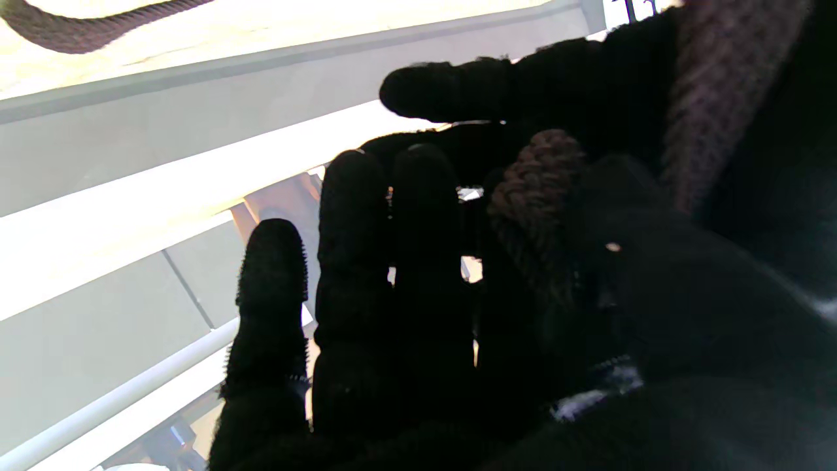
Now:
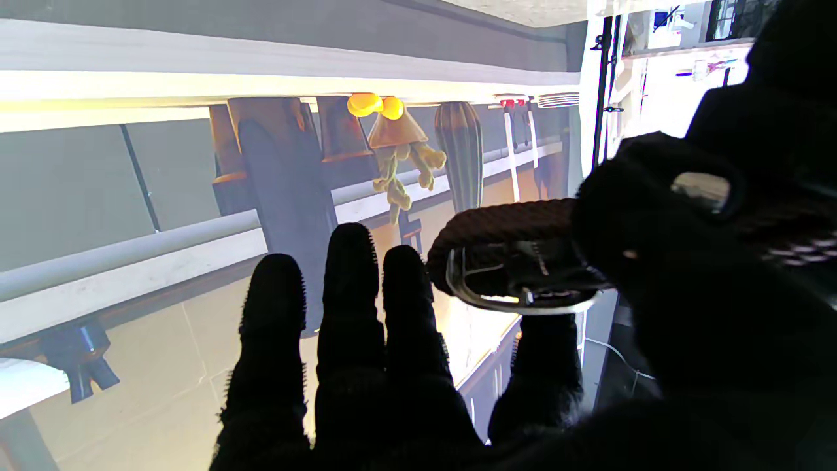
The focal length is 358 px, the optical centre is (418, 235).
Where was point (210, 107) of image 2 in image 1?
[231, 209]
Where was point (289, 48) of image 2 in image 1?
[287, 131]
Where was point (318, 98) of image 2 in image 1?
[325, 165]
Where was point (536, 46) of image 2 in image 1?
[546, 22]
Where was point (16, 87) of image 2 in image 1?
[77, 249]
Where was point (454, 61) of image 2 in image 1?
hidden
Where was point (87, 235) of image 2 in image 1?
[158, 349]
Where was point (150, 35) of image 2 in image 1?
[168, 168]
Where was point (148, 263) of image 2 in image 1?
[211, 359]
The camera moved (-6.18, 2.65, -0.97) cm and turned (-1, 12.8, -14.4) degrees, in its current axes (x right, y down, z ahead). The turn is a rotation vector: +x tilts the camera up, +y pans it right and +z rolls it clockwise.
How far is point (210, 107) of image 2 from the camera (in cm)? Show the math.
Match in image 1: (231, 209)
Lens distortion: small
Corrected for the turn = (231, 209) rotated by (1, -12.8, 14.4) degrees = (130, 134)
Parallax in x = 130 − 210 = -80 px
Pixels from centre = 130 − 418 = -288 px
Depth = (focal length × move right − pixels from centre × move ahead) / parallax = (358 × (-6.18) − (-288) × (-0.97)) / (-80) = (-2212.44 − 279.36) / (-80) = -2491.8 / (-80) = 31.1 cm
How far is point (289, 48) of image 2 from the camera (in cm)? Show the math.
Match in image 1: (287, 131)
Lens distortion: small
Corrected for the turn = (287, 131) rotated by (1, -12.8, 14.4) degrees = (222, 69)
Parallax in x = 222 − 289 = -67 px
Pixels from centre = 222 − 418 = -196 px
Depth = (focal length × move right − pixels from centre × move ahead) / parallax = (358 × (-6.18) − (-196) × (-0.97)) / (-67) = (-2212.44 − 190.12) / (-67) = -2402.56 / (-67) = 35.9 cm
